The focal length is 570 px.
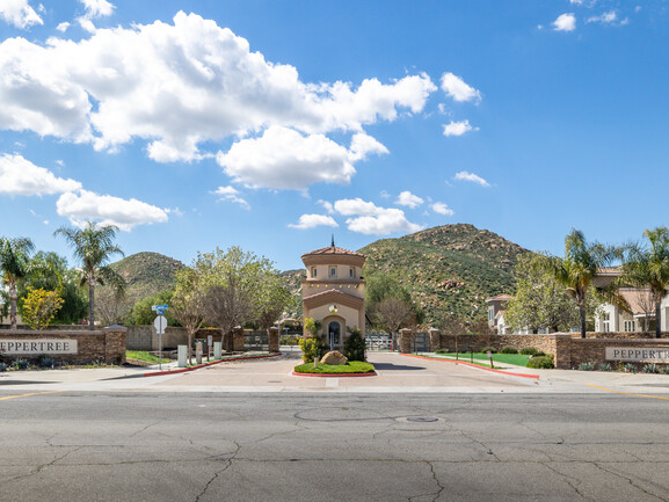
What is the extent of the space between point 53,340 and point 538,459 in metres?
24.4

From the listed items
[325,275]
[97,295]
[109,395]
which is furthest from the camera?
[97,295]

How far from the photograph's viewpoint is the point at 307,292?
36231mm

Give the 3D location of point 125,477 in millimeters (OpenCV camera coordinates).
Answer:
(-2754, 2986, 7566)

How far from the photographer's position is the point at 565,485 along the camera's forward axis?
24.0 ft

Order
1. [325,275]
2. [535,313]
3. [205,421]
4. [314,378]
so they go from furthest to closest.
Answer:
[535,313] → [325,275] → [314,378] → [205,421]

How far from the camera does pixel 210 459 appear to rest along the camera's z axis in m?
8.55

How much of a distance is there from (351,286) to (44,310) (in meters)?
23.3

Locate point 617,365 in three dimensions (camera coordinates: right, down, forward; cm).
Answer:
(1273, 517, 2564)

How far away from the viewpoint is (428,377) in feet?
79.2

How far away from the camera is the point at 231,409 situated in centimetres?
1390

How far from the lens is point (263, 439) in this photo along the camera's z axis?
10063 millimetres

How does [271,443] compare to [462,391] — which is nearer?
[271,443]

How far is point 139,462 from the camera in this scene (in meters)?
8.38

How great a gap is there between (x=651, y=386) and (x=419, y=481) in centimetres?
1691

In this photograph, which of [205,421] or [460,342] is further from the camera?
[460,342]

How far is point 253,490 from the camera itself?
6.98 m

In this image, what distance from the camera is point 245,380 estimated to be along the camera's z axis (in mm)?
22415

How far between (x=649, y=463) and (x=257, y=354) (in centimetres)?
3701

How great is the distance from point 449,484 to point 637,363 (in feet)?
71.4

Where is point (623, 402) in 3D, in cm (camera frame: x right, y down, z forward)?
(786, 414, 1551)

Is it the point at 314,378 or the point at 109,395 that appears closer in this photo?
the point at 109,395

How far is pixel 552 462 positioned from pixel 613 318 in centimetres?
4407
